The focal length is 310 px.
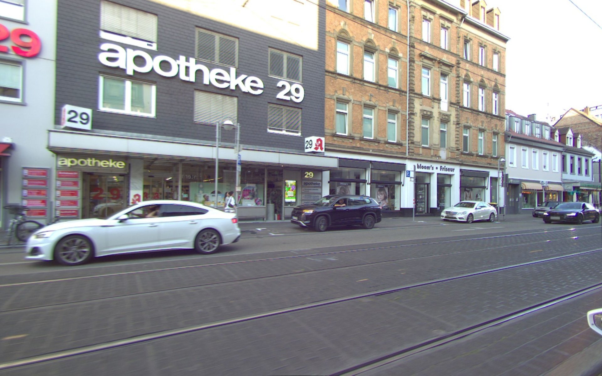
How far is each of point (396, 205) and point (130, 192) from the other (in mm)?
17371

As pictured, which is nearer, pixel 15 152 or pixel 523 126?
pixel 15 152

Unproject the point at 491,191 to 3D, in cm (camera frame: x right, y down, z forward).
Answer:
(1841, 14, 3021)

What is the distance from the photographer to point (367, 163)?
2076cm

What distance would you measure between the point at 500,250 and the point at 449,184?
1918cm

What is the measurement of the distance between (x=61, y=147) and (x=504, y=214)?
99.7 feet

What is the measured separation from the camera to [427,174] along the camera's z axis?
974 inches

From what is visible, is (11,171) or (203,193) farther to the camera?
(203,193)

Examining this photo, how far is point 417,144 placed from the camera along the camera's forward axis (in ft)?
76.9

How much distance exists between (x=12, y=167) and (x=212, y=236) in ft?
32.0

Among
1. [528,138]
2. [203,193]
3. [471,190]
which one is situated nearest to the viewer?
[203,193]

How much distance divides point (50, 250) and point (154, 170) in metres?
10.2

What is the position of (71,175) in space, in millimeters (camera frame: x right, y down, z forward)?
(-9605, -593, 12781)

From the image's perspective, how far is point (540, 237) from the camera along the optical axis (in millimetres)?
11027

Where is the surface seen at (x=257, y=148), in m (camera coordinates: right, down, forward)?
(-2.26, -1.96, 15.20)

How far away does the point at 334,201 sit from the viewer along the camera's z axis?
15786 mm

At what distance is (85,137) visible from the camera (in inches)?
460

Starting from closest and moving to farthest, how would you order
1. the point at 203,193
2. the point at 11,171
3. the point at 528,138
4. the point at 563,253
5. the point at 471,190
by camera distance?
1. the point at 563,253
2. the point at 11,171
3. the point at 203,193
4. the point at 471,190
5. the point at 528,138

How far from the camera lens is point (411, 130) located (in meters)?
23.1

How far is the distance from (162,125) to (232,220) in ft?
27.6

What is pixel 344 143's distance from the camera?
65.6 feet

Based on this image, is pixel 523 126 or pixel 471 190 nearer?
pixel 471 190

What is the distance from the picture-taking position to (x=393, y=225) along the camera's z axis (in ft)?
53.0
